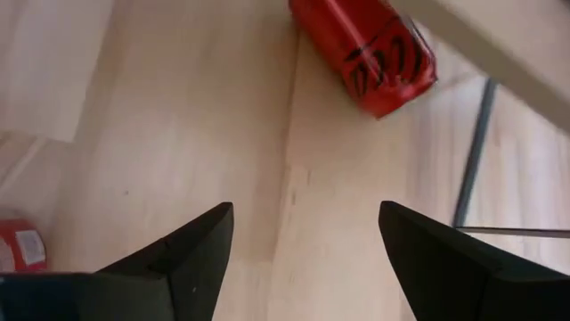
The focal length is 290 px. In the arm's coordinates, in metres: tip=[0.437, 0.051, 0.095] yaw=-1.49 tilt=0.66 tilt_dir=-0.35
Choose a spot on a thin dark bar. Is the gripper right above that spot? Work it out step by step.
Thin dark bar: at (472, 165)
Going straight down, the gripper lands at: (254, 218)
Offset right in the picture ≈ 0.217 m
Offset up in the picture ≈ 0.054 m
Picture right, in the arm's axes = (cos(yaw), sin(yaw)) = (cos(-1.49), sin(-1.49)) = (0.081, -0.997)
Picture up, in the arm's axes = (-sin(yaw), cos(yaw)) = (0.997, 0.081)
Move = offset right × picture right + offset up × picture up = 0.217 × (0.081, -0.997) + 0.054 × (0.997, 0.081) = (0.071, -0.212) m
New position = tip + move = (0.437, 0.051) + (0.071, -0.212) = (0.508, -0.161) m
Distance to move = √(0.071² + (-0.212)²) = 0.224 m
Lined up (within 0.02 m)? 0.224 ≥ 0.02, so no
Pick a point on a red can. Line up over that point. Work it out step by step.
Red can: at (372, 47)
Going straight down, the gripper lands at: (254, 218)
Offset right in the picture ≈ 0.073 m
Offset up in the picture ≈ 0.120 m
Picture right, in the arm's axes = (cos(yaw), sin(yaw)) = (cos(-1.49), sin(-1.49)) = (0.081, -0.997)
Picture up, in the arm's axes = (-sin(yaw), cos(yaw)) = (0.997, 0.081)
Move = offset right × picture right + offset up × picture up = 0.073 × (0.081, -0.997) + 0.120 × (0.997, 0.081) = (0.126, -0.063) m
New position = tip + move = (0.437, 0.051) + (0.126, -0.063) = (0.563, -0.012) m
Distance to move = √(0.126² + (-0.063)²) = 0.141 m
Lined up before the move (within 0.02 m)? 0.141 ≥ 0.02, so no
